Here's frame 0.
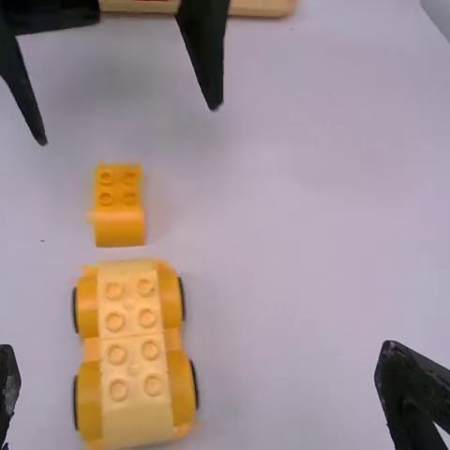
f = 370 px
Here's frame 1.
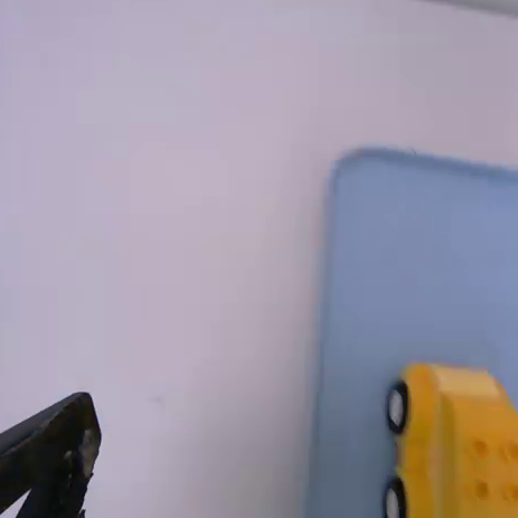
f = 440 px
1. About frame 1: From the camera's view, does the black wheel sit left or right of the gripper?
Right.
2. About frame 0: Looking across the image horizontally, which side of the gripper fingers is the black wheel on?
Left.
